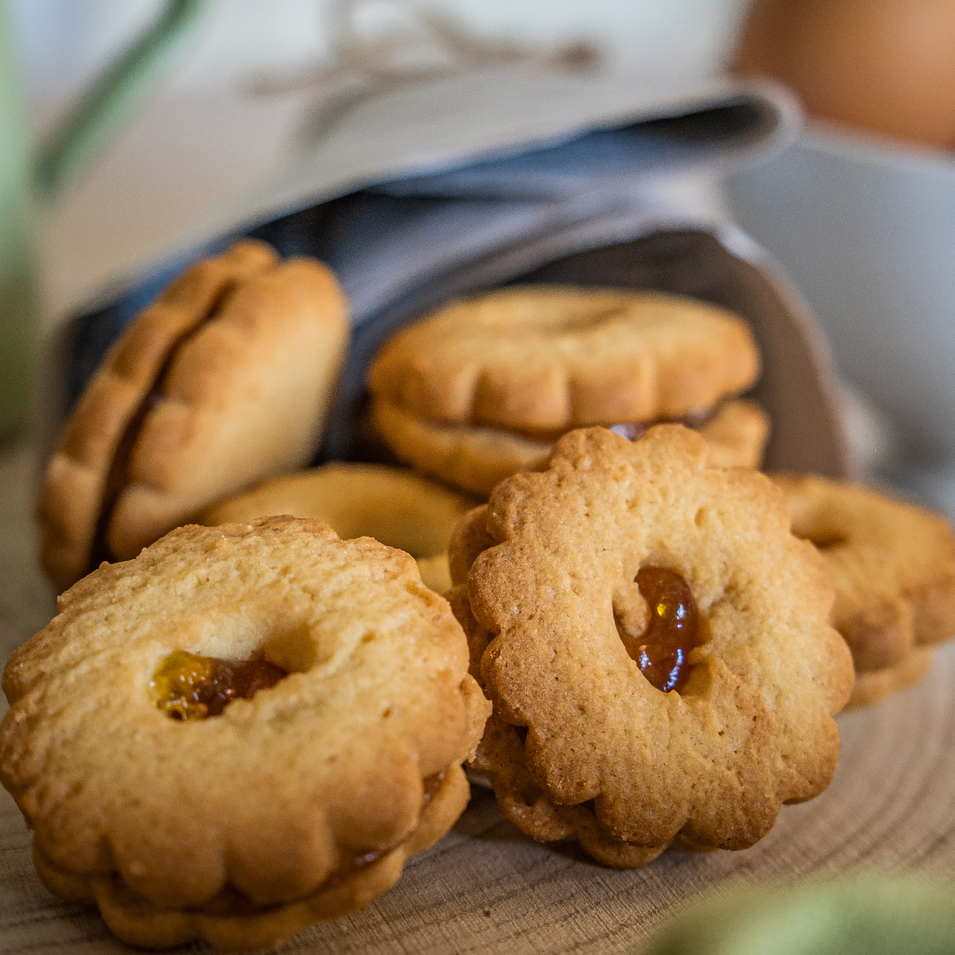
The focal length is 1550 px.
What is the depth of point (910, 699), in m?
0.243
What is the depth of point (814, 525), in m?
0.243
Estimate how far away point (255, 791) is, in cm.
16.0
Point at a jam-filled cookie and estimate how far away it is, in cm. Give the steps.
Location: (647, 647)
Opposite edges: (571, 433), (720, 845)
Size in the image = √((720 − 571)² + (845 − 433)²) = 438 px
True size ≈ 5.3 cm
Distance from the camera = focal length × true size / size in the image = 1550 × 5.3 / 438 = 18.8 cm
